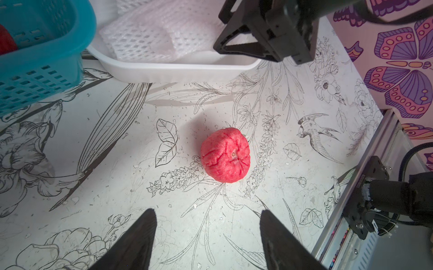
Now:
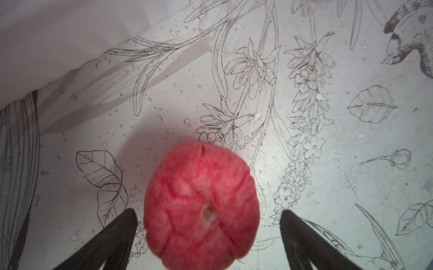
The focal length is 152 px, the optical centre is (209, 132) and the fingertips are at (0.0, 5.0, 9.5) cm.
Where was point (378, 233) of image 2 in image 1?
[291, 220]
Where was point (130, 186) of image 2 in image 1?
[179, 147]
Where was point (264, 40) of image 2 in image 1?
[255, 106]
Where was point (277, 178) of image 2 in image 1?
[250, 170]
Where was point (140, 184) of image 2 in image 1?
[185, 148]
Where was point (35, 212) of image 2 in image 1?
[120, 142]
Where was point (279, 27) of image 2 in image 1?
[261, 104]
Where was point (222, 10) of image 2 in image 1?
[241, 88]
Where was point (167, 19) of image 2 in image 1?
[219, 81]
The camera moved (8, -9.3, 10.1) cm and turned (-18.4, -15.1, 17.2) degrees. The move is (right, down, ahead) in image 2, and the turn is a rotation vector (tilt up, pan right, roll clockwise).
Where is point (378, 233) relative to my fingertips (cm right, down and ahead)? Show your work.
Match in image 1: (291, 220)
Lens distortion: small
Corrected for the turn = (291, 220) rotated by (18.4, 15.1, -17.2) degrees = (358, 140)
Disparity in y = 140 − 233 = -93 px
Pixels from centre = 140 − 132 = 8 px
Depth = (focal length × move down − pixels from centre × move ahead) ÷ disparity = (152 × (-9.3) − 8 × 10.1) ÷ (-93) = (-1413.6 − 80.8) ÷ (-93) = -1494.4 ÷ (-93) = 16.1 cm
Right of the camera ≈ 18.0 cm
Down from the camera ≈ 10.1 cm
Offset = (right, down, depth) − fingertips = (18.0, 10.1, 16.1) − (0.0, 5.0, 9.5) = (18.0, 5.1, 6.6) cm
Between the fingers? no
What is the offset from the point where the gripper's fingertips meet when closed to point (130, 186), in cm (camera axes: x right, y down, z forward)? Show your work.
Match in image 1: (179, 147)
Lens distortion: small
Corrected for the turn = (179, 147) rotated by (18.4, 15.1, -17.2) degrees = (217, 100)
Disparity in x = 217 − 130 = 87 px
Pixels from centre = 217 − 209 = 8 px
Depth = (focal length × move right − pixels from centre × move ahead) ÷ disparity = (152 × 8 − 8 × 10.1) ÷ 87 = (1216 − 80.8) ÷ 87 = 1135.2 ÷ 87 = 13.0 cm
Right of the camera ≈ -6.7 cm
Down from the camera ≈ 4.4 cm
Offset = (right, down, depth) − fingertips = (-6.7, 4.4, 13.0) − (0.0, 5.0, 9.5) = (-6.7, -0.6, 3.5) cm
Between the fingers? no
